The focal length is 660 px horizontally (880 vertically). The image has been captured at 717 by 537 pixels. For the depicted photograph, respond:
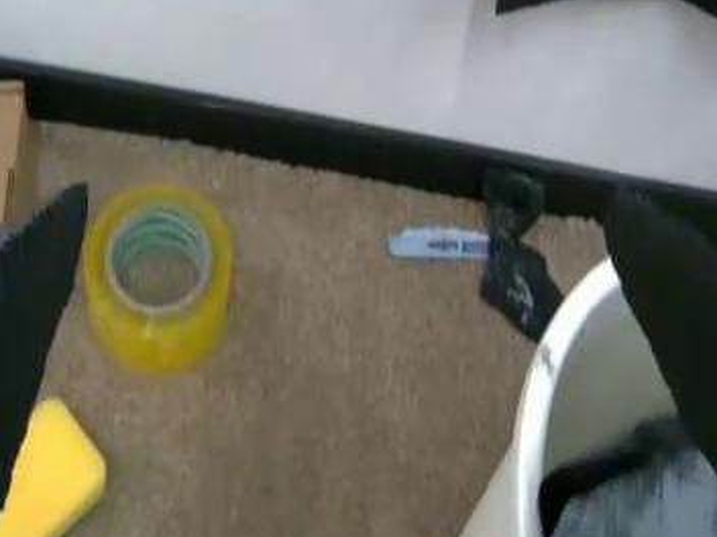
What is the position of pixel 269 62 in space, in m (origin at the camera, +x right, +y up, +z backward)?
(-0.081, 0.142, -0.591)

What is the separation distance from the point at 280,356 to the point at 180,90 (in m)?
0.215

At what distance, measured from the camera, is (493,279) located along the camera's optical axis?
658 millimetres

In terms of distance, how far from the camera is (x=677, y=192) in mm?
697

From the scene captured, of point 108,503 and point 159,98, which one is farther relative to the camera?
point 159,98

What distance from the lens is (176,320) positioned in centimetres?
51.4

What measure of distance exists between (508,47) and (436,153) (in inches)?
4.21

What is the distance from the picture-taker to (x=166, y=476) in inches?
19.72

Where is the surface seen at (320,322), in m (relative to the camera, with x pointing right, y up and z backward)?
(-0.035, -0.035, -0.594)

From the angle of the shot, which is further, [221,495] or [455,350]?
[455,350]

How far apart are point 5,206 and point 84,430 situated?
0.490 feet

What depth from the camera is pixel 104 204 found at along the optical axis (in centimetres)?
59.3

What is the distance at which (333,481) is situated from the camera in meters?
0.534

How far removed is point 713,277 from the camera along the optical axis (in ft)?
0.340

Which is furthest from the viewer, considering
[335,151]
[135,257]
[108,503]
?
[335,151]

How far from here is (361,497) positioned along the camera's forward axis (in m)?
0.535

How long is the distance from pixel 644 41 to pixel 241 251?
379 millimetres

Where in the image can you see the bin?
(569, 391)
